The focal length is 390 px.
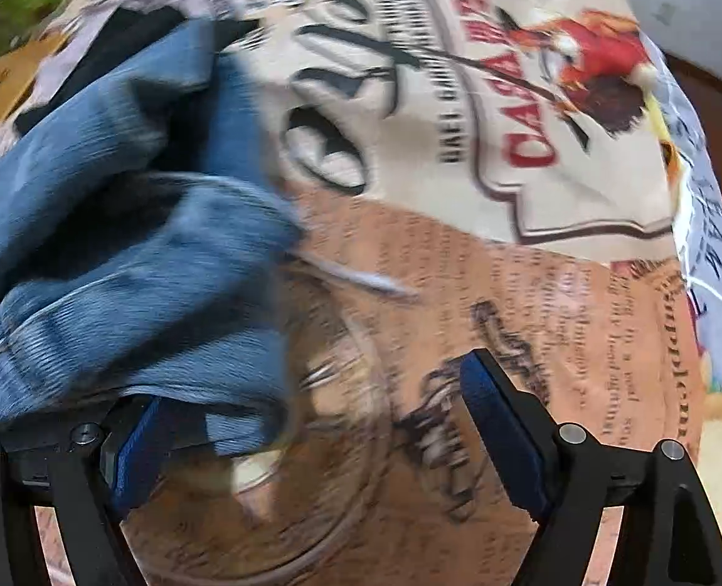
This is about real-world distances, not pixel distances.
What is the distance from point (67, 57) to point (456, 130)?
531 mm

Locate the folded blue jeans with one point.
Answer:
[76,266]

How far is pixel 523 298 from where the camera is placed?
20.6 cm

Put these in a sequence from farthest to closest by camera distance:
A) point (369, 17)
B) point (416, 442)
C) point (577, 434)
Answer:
point (369, 17) → point (416, 442) → point (577, 434)

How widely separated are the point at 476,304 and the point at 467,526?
11.0 cm

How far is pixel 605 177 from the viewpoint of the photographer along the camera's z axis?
0.227 metres

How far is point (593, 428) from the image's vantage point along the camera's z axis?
168mm

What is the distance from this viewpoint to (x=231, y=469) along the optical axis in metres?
0.120

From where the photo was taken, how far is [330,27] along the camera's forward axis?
0.218m

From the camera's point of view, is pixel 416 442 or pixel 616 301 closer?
pixel 416 442

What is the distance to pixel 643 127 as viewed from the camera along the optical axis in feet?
0.796

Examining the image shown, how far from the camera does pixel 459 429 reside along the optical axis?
0.484ft

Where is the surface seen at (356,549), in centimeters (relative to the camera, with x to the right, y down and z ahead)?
(0.1, 9.1, 11.6)

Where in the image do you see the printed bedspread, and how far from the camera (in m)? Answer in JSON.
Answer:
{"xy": [528, 292], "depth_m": 0.206}

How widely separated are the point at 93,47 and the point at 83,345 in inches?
19.35

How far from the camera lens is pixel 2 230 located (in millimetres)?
66

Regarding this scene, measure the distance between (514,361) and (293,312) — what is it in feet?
0.362

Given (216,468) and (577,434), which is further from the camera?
(216,468)

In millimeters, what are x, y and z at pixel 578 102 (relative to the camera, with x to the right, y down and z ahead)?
(182, -149, 253)
